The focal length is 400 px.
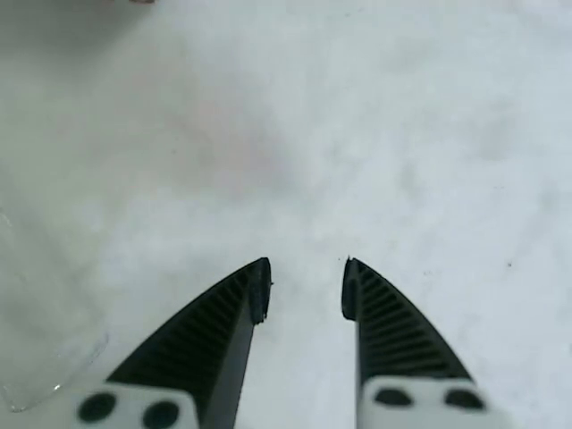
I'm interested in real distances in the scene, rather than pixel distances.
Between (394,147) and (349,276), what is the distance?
55mm

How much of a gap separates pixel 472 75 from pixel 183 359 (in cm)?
13.0

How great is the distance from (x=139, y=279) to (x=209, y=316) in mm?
77

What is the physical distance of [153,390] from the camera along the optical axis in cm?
7.9

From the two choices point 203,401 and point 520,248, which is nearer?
point 203,401

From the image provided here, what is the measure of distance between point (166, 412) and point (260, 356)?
0.111 meters

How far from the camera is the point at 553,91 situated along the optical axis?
0.143m

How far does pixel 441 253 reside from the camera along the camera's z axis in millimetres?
163

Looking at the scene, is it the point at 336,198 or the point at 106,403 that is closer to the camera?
the point at 106,403

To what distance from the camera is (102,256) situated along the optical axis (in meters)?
0.167

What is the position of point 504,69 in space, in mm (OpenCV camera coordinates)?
(74, -51, 141)

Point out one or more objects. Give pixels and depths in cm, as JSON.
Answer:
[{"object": "bottle", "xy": [40, 330], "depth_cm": 17.9}]

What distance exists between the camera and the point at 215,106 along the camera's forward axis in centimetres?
14.7

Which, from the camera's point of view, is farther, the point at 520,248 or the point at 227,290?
the point at 520,248

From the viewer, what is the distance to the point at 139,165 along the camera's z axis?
15.5 centimetres

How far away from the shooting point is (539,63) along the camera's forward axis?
0.140 meters

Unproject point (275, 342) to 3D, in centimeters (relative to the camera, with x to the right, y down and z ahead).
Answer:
(-0.7, 5.6, 17.8)

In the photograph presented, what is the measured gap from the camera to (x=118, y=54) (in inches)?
5.61
